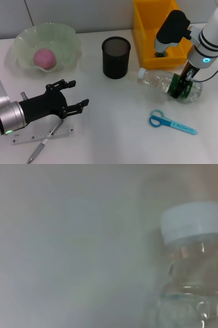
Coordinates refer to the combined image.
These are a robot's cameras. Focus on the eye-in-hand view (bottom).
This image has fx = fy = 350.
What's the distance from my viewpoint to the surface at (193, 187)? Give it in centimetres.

I'd estimate 21.5 cm.

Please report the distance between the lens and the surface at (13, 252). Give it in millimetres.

That's 202 mm.

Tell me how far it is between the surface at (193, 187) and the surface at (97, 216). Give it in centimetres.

Around 6.2 cm, point to point.

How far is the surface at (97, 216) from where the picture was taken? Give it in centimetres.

Estimated at 20.9 cm.

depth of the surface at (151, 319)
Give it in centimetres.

I'd say 19.9 cm.

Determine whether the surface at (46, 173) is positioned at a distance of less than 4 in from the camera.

nope

